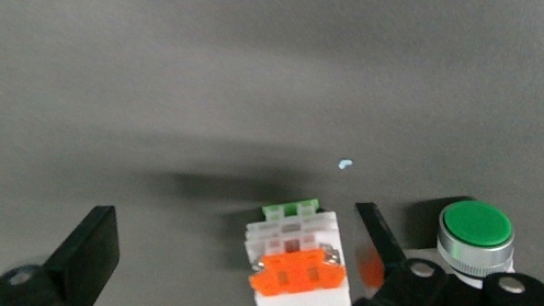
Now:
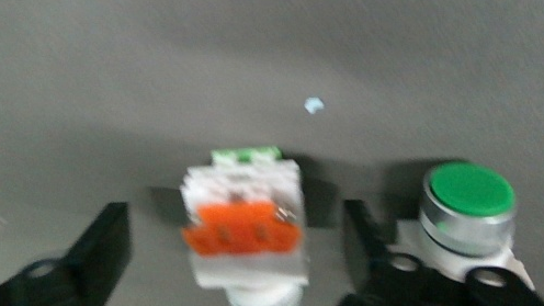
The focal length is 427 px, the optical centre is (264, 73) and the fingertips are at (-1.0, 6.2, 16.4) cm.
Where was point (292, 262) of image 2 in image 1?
[338, 296]
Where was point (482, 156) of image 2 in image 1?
[483, 194]
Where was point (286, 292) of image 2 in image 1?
out of view
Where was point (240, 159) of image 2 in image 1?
[288, 213]
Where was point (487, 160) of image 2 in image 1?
[488, 197]
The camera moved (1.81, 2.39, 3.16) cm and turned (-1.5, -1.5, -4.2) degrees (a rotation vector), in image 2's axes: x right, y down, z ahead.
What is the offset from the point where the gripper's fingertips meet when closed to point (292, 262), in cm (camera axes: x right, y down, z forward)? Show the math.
In image 1: (338, 296)
Lens distortion: small
Corrected for the turn = (338, 296) rotated by (1.5, 1.5, 4.2) degrees = (332, 288)
Parallax in x = 332 - 292 = 40 px
Pixels from centre = 332 - 264 = 68 px
Depth = (focal length * move right - pixels from centre * move ahead) / parallax = (427 * 1.81 - 68 * 3.16) / 40 = (772.87 - 214.88) / 40 = 557.99 / 40 = 13.9 cm
Right of the camera = (x - centre x) * depth / focal length = (292 - 264) * 13.9 / 427 = 0.9 cm
Down from the camera = (y - centre y) * depth / focal length = (262 - 73) * 13.9 / 427 = 6.2 cm
From the fingertips = (right, down, depth) - fingertips = (0.9, 6.2, 13.9) - (-1.0, 6.2, 16.4) = (1.9, 0.0, -2.5) cm
Is that point where the fingertips would close? maybe
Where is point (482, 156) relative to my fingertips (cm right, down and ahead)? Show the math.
In image 1: (483, 194)
Lens distortion: small
Corrected for the turn = (483, 194) rotated by (1.5, 1.5, 4.2) degrees = (486, 200)
Parallax in y = 200 - 156 = 44 px
Pixels from centre = 200 - 73 = 127 px
Depth = (focal length * move down - pixels from centre * move ahead) / parallax = (427 * 2.39 - 127 * 3.16) / 44 = (1020.53 - 401.32) / 44 = 619.21 / 44 = 14.1 cm
Right of the camera = (x - centre x) * depth / focal length = (482 - 264) * 14.1 / 427 = 7.2 cm
Down from the camera = (y - centre y) * depth / focal length = (156 - 73) * 14.1 / 427 = 2.7 cm
From the fingertips = (right, down, depth) - fingertips = (7.2, 2.7, 14.1) - (-1.0, 6.2, 16.4) = (8.2, -3.5, -2.3) cm
Is that point where the fingertips would close? no
